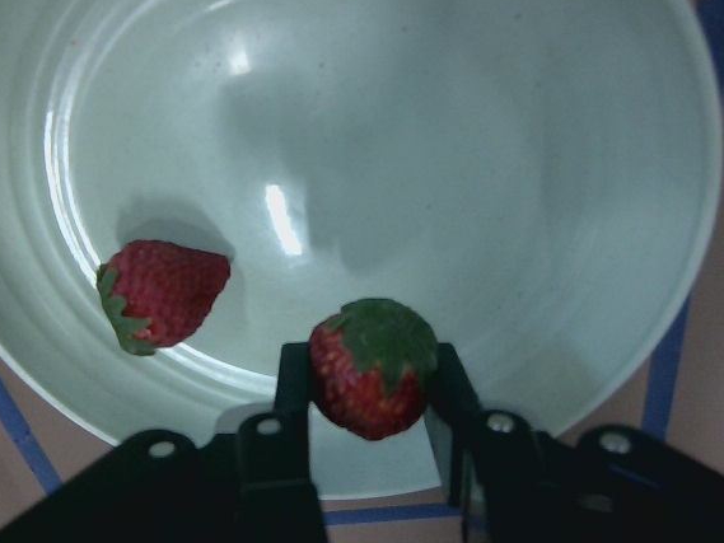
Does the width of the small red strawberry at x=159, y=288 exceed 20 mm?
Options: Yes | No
Yes
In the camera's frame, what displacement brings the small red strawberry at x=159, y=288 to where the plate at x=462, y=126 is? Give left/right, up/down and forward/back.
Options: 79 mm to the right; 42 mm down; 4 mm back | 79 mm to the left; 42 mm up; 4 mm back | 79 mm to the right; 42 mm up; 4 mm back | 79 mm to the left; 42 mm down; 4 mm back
79 mm to the right; 42 mm up; 4 mm back
